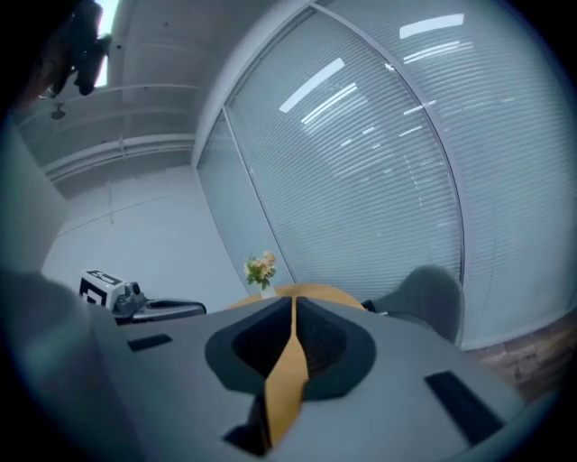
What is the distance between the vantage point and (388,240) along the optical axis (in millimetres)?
552

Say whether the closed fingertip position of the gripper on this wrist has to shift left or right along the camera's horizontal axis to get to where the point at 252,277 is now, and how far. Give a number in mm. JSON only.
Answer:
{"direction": "left", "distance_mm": 154}

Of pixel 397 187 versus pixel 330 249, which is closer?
pixel 397 187

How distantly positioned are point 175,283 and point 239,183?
147.8cm

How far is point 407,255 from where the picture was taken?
50.7 cm

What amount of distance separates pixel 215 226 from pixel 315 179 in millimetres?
1658

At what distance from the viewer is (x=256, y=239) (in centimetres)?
121.1

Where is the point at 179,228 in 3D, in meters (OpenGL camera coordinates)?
(-1.455, 0.001, -1.516)

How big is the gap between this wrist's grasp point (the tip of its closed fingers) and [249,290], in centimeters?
194.2

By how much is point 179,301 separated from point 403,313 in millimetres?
889

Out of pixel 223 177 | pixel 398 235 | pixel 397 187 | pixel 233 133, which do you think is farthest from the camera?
pixel 223 177

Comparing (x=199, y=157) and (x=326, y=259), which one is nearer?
(x=326, y=259)

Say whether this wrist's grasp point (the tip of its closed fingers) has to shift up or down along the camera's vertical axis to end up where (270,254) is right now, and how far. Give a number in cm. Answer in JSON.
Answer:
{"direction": "down", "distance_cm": 7.1}

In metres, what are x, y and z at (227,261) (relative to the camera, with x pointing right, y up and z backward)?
(-0.877, -0.458, -1.796)

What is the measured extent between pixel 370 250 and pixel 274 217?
0.658m

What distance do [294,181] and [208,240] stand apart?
5.051 feet

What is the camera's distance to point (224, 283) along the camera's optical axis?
1700mm

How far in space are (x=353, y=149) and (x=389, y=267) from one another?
587mm

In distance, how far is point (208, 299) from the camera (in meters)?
1.519

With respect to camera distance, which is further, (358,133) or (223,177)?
(223,177)

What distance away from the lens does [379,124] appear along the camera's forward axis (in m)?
0.420

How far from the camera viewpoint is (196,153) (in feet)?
4.910

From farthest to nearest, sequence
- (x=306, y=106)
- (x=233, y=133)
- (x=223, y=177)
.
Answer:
(x=223, y=177) → (x=233, y=133) → (x=306, y=106)

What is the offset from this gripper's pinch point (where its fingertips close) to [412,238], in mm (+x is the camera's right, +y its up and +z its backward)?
(545, 10, -370)

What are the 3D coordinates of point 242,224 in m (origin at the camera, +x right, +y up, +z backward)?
(-0.454, 0.045, -1.277)

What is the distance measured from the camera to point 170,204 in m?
1.491

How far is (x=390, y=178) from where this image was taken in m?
0.471
